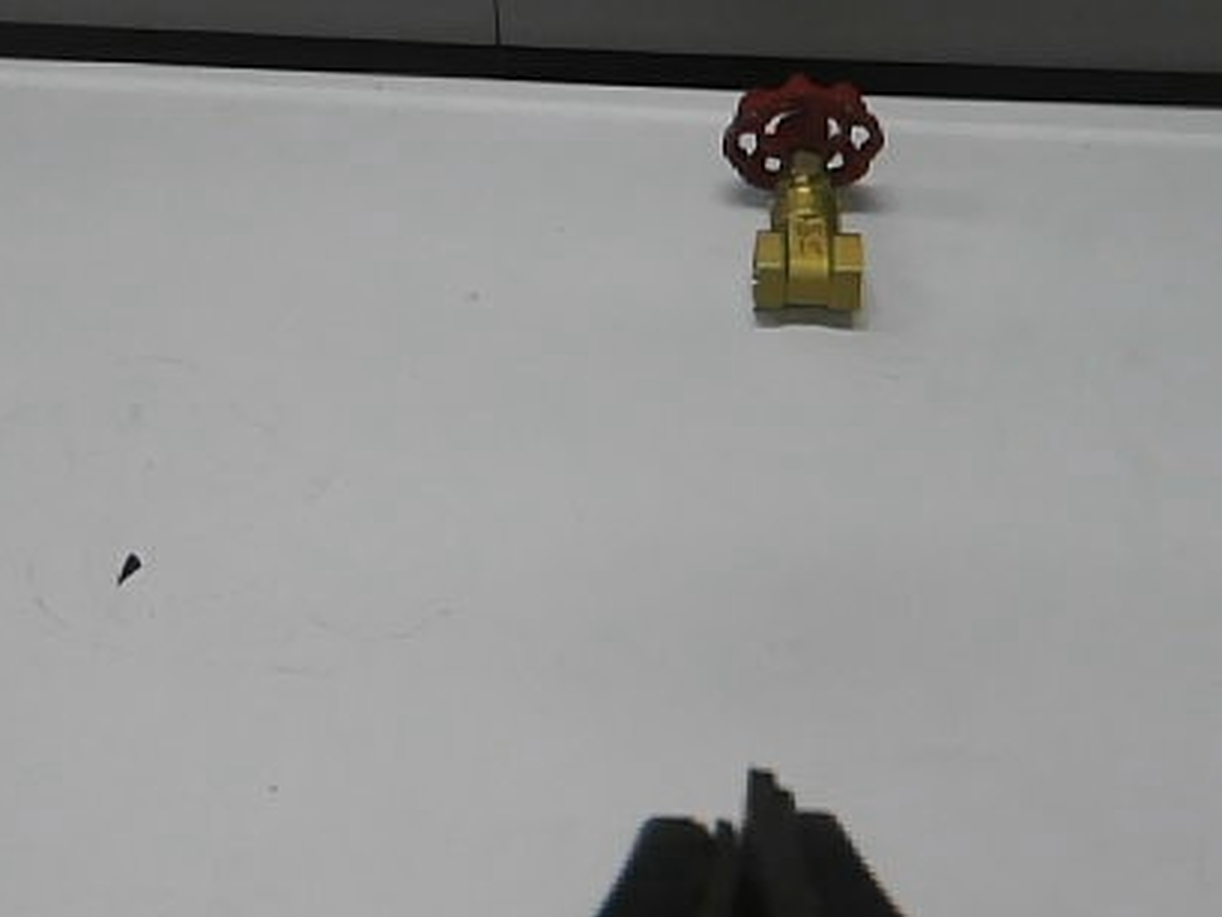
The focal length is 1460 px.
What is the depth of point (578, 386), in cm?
44.9
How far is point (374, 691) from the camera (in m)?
0.378
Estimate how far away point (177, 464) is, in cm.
42.0
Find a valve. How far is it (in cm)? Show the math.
Pixel: (802, 141)
Edges: (797, 307), (805, 77)
Apparent span = sqrt((805 - 797)^2 + (307 - 77)^2) = 230 px
Actual span ≈ 7.4 cm
Depth = focal length * actual span / apparent span = 1460 * 7.4 / 230 = 47.0 cm
